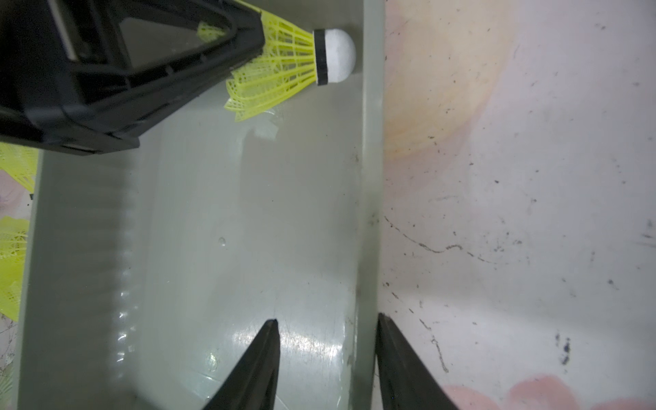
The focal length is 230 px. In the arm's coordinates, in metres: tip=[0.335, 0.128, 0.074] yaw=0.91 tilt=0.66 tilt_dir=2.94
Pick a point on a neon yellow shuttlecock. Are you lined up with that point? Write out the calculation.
Neon yellow shuttlecock: at (301, 58)
Spot straight below the gripper: (354, 295)
Offset right in the picture ≈ -0.022 m
Offset up in the picture ≈ 0.131 m
Picture right, in the arm's axes = (cos(yaw), sin(yaw)) = (cos(0.91), sin(0.91)) = (0.614, 0.790)
Picture up, in the arm's axes = (-sin(yaw), cos(yaw)) = (-0.790, 0.614)
Move = offset right × picture right + offset up × picture up = -0.022 × (0.614, 0.790) + 0.131 × (-0.790, 0.614) = (-0.117, 0.063) m
New position = tip + move = (0.335, 0.128) + (-0.117, 0.063) = (0.218, 0.191) m
Length of the move = √((-0.117)² + 0.063²) = 0.133 m
Lined up (within 0.02 m)? 0.133 ≥ 0.02, so no
